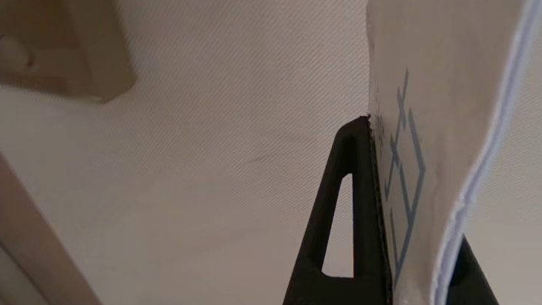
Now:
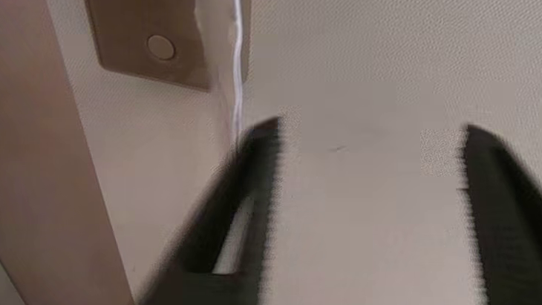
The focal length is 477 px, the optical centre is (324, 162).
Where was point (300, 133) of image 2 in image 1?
[214, 142]
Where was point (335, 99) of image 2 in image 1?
[242, 103]
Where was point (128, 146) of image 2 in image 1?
[46, 157]
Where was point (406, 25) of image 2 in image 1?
[299, 13]
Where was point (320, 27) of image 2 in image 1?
[200, 19]
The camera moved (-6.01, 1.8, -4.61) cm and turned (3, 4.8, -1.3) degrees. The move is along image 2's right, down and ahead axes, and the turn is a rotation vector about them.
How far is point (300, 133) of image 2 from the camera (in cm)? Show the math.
Same point in image 1: (214, 142)
Lens distortion: small
Corrected for the turn = (214, 142) rotated by (-3, -4.8, 1.3) degrees = (171, 164)
Disparity in x = 171 - 300 = -129 px
Pixels from centre = 171 - 324 = -153 px
Depth = (focal length * move right - pixels from centre * move ahead) / disparity = (477 * (-6.01) - (-153) * (-4.61)) / (-129) = (-2866.77 - 705.33) / (-129) = -3572.1 / (-129) = 27.7 cm
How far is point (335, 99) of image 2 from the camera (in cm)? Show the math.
Same point in image 1: (242, 103)
Lens distortion: small
Corrected for the turn = (242, 103) rotated by (-3, -4.8, 1.3) degrees = (202, 125)
Disparity in x = 202 - 335 = -133 px
Pixels from centre = 202 - 324 = -122 px
Depth = (focal length * move right - pixels from centre * move ahead) / disparity = (477 * (-6.01) - (-122) * (-4.61)) / (-133) = (-2866.77 - 562.42) / (-133) = -3429.19 / (-133) = 25.8 cm
